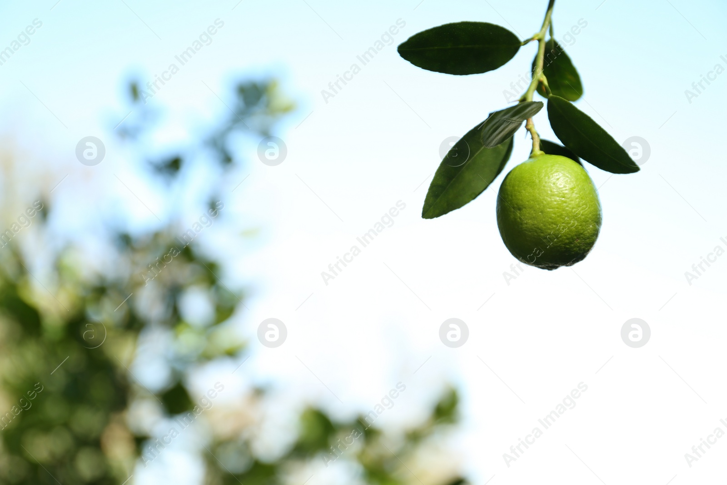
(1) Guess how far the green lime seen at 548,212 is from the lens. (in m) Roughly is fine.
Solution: 0.31 metres.
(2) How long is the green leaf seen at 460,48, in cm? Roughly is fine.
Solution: 5 centimetres.
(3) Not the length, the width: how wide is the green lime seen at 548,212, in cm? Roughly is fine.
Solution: 5 centimetres.
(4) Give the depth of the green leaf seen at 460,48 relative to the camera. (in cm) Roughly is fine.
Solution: 30 centimetres.
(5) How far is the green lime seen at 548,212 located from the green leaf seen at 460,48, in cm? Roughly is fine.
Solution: 8 centimetres.
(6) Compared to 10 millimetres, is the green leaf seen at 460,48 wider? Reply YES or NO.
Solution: YES.
